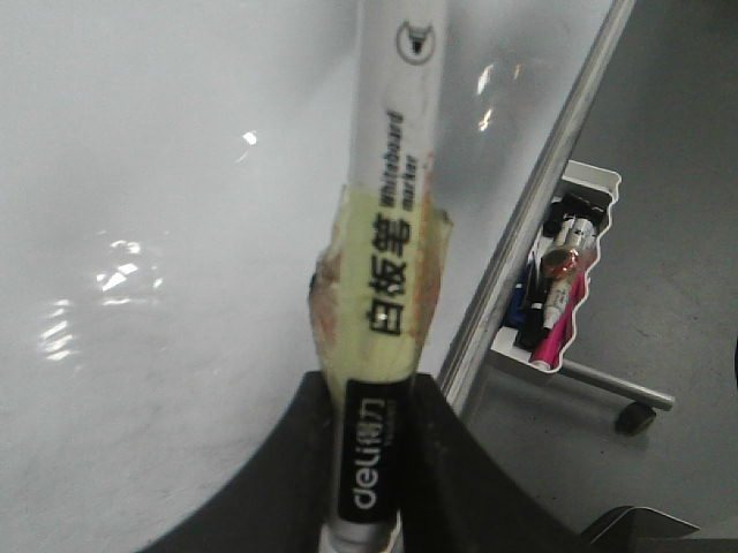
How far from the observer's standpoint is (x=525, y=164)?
1.111 feet

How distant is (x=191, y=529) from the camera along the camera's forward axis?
64 millimetres

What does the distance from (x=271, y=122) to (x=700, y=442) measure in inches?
48.53

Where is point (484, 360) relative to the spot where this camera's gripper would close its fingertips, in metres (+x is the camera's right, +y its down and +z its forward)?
(0.058, 0.020, 0.167)

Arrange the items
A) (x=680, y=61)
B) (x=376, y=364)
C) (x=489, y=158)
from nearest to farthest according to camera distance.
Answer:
(x=376, y=364) → (x=489, y=158) → (x=680, y=61)

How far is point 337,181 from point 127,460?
0.13m

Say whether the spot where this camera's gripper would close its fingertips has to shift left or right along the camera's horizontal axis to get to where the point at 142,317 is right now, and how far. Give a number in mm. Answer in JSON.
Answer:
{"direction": "left", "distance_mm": 73}

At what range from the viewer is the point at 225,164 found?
21.4 centimetres

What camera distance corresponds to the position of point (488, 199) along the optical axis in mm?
313

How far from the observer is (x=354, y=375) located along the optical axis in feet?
0.32

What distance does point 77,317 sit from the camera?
0.17m

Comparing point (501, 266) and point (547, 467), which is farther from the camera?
point (547, 467)

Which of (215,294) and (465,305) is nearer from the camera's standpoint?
(215,294)

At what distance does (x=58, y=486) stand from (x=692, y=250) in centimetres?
152.5

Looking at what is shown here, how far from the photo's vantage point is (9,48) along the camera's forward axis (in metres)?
0.17

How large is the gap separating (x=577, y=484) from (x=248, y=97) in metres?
1.10

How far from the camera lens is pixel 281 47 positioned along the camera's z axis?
9.43 inches

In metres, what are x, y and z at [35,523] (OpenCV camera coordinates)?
(-0.092, 0.075, 0.158)

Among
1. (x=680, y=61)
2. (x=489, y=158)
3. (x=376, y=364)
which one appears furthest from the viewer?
(x=680, y=61)

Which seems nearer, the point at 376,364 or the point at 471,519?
the point at 471,519

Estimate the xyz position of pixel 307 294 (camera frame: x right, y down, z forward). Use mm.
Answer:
(-25, 16, 227)

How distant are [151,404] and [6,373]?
42 millimetres

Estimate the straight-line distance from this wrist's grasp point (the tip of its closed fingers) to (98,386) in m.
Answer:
0.10

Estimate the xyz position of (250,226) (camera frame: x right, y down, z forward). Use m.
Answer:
(-0.045, -0.010, 0.216)

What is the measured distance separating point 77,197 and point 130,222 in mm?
17

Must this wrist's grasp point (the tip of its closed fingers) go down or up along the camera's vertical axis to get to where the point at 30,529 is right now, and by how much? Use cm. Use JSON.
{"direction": "down", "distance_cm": 4.3}

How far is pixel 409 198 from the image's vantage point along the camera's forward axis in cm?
9.4
